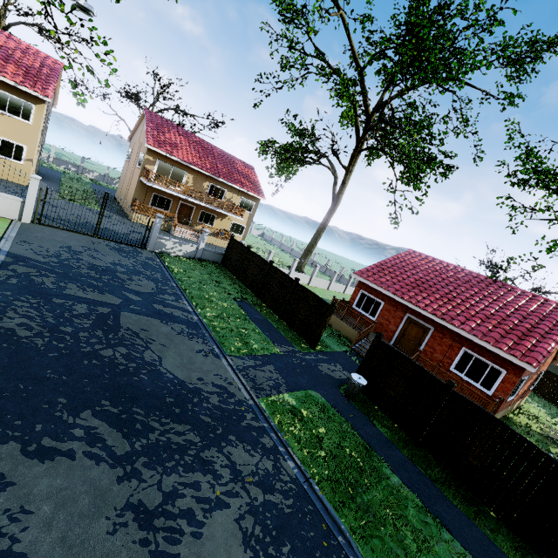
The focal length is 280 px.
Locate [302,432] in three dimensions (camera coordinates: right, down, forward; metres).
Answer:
(0.68, 4.52, 8.24)

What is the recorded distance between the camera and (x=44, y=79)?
68.1 feet

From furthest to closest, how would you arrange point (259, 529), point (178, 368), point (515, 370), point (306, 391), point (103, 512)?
point (515, 370) > point (306, 391) > point (178, 368) > point (259, 529) > point (103, 512)

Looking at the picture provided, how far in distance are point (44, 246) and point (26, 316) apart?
21.3ft

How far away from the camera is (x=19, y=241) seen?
41.0 ft

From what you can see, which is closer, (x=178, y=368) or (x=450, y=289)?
(x=178, y=368)

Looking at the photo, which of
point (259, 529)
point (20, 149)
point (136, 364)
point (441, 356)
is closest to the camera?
point (259, 529)

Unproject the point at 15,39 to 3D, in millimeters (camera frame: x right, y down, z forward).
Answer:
(-20236, -18363, 21406)

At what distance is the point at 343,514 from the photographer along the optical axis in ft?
20.8

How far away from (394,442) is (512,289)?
45.5 ft

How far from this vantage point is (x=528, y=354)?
1263cm

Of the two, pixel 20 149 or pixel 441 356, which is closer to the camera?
pixel 441 356

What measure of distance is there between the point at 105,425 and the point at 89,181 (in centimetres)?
3945

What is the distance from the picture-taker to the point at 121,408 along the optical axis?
21.5ft

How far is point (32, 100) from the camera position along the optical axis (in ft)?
66.1

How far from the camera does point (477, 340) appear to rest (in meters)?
13.7

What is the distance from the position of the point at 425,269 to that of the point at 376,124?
1315 cm

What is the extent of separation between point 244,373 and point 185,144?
87.9 ft

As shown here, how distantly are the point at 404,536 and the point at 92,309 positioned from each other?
11.1m

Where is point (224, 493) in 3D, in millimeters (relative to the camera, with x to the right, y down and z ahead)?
(-1109, 4375, 5680)

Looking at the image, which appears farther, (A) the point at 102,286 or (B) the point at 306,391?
(A) the point at 102,286

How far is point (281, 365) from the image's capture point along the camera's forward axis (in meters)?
11.3

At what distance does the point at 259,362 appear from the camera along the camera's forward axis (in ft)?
35.9
